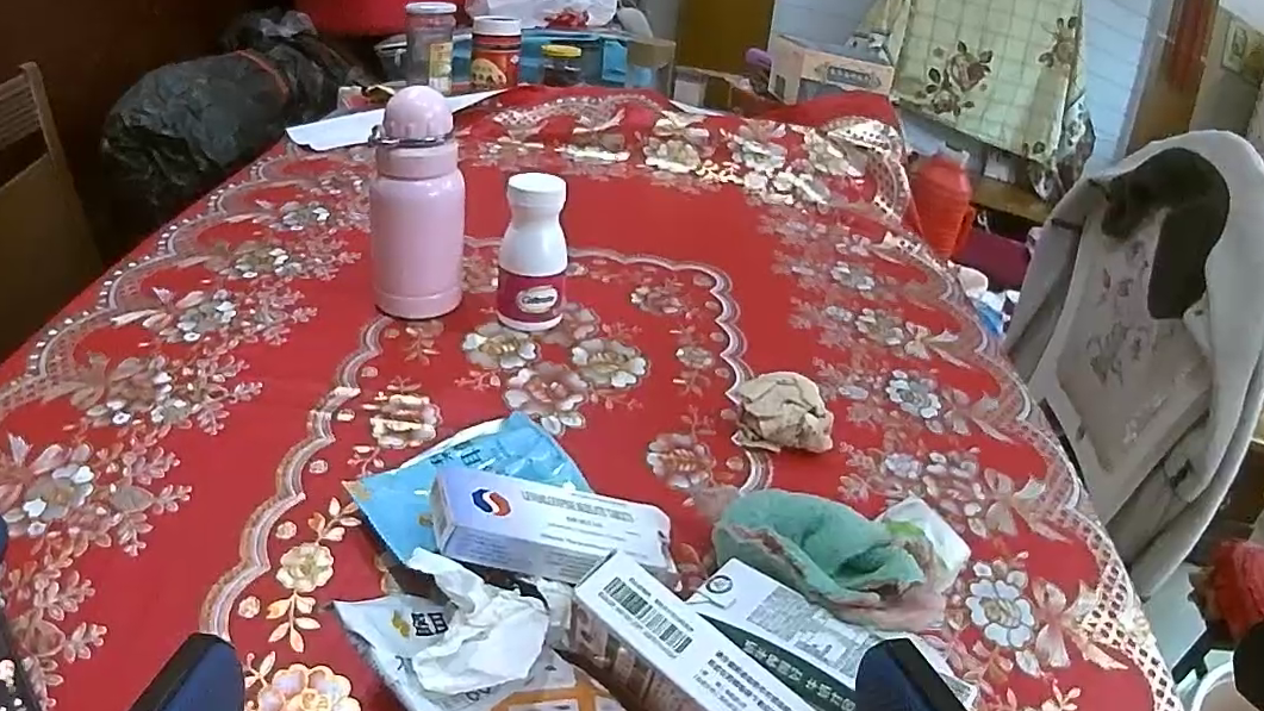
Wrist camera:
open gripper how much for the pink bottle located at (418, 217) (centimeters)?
6.6 centimeters
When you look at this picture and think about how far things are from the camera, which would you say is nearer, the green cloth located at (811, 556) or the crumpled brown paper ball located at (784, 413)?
the green cloth
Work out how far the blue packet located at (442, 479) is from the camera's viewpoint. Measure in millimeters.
314 millimeters
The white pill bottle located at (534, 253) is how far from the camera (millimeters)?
489 millimeters
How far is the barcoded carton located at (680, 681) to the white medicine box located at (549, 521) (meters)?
0.101 meters
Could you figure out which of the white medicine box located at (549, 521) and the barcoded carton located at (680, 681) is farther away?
the white medicine box
